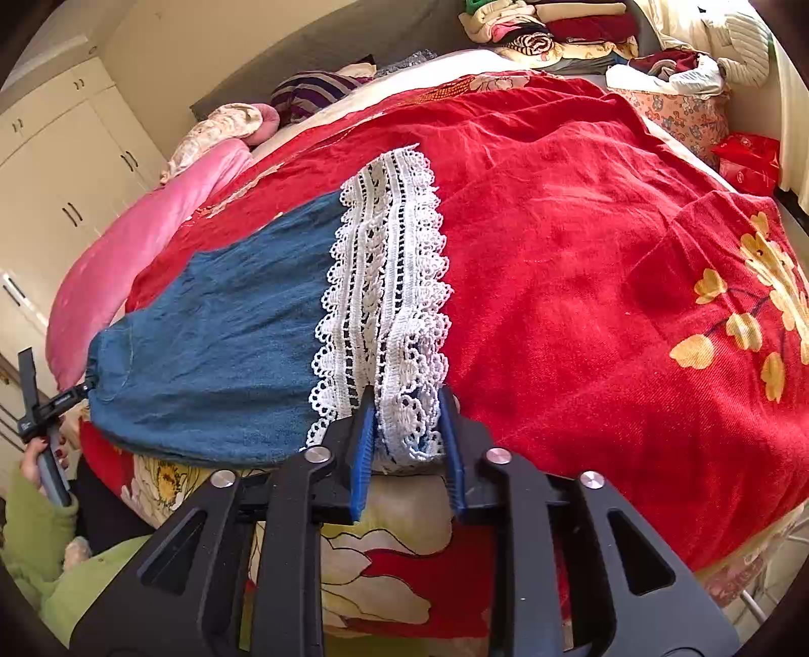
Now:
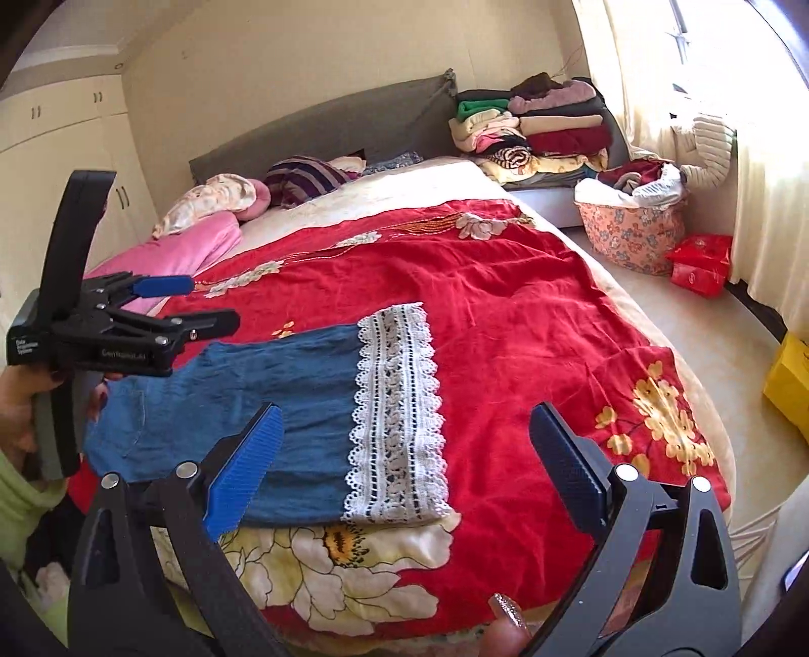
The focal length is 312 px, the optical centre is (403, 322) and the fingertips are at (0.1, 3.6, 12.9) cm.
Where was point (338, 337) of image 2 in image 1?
[317, 207]
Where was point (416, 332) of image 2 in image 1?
[412, 177]
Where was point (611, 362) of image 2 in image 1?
[697, 207]
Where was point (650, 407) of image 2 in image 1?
[770, 275]
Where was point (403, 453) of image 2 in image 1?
[374, 353]
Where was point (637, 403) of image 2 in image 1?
[752, 266]
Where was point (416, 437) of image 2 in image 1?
[395, 323]
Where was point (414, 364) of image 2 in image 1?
[406, 215]
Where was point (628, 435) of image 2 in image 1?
[754, 316]
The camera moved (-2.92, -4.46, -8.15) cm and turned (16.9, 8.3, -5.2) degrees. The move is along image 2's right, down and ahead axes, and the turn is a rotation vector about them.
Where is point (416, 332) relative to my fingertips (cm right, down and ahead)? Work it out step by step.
In image 1: (412, 177)
Lens distortion: too large to triangulate
Estimated depth ≈ 28.4 cm
Right of the camera = (x - centre x) * depth / focal length = (416 - 403) * 28.4 / 312 = 1.2 cm
Down from the camera = (y - centre y) * depth / focal length = (332 - 322) * 28.4 / 312 = 0.9 cm
From the fingertips = (right, down, depth) - fingertips = (1.2, 0.9, 28.4) - (0.1, 3.6, 12.9) = (1.1, -2.7, 15.5) cm
Would the fingertips close on that exact spot? no
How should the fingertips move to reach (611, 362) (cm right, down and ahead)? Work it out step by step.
In image 1: (697, 207)
Lens distortion: too large to triangulate
Estimated depth ≈ 20.9 cm
Right of the camera ≈ 16.7 cm
Down from the camera ≈ 3.2 cm
From the fingertips = (right, down, depth) - fingertips = (16.7, 3.2, 20.9) - (0.1, 3.6, 12.9) = (16.6, -0.4, 8.0) cm
Would the fingertips close on that exact spot? no
